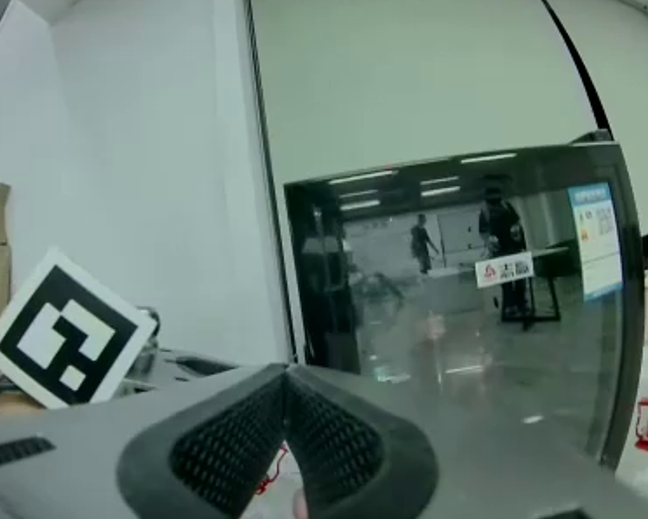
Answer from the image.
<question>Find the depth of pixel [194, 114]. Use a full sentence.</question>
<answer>In this image, the depth of pixel [194, 114] is roughly 0.782 metres.</answer>
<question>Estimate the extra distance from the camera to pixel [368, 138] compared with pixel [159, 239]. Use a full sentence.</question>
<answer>Pixel [368, 138] is farther from the camera than pixel [159, 239] by 0.154 metres.</answer>
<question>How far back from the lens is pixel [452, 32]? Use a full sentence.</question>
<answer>The depth of pixel [452, 32] is 0.948 metres.</answer>
